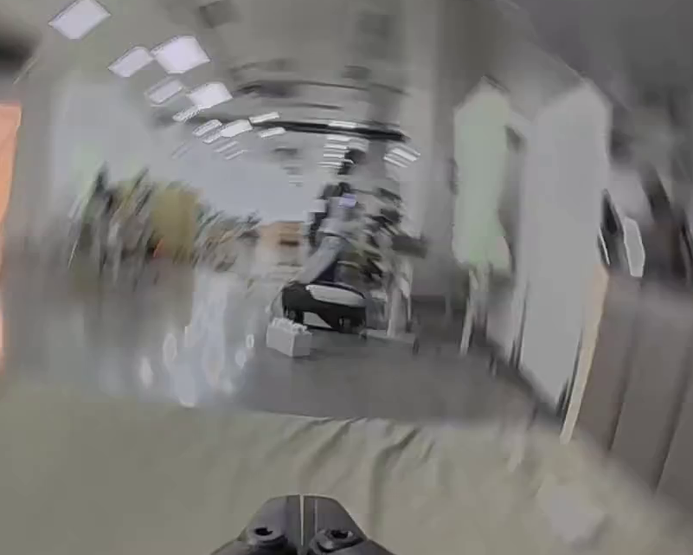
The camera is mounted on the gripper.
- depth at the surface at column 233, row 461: 2.2 feet
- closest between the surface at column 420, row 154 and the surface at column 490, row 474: The surface at column 490, row 474
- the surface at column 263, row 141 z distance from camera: 20.9 feet
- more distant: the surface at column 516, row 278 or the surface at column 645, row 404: The surface at column 516, row 278
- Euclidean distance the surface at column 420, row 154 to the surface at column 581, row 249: 13.2 feet
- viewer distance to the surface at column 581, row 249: 8.5 feet
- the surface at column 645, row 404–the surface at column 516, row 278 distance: 9.7 feet
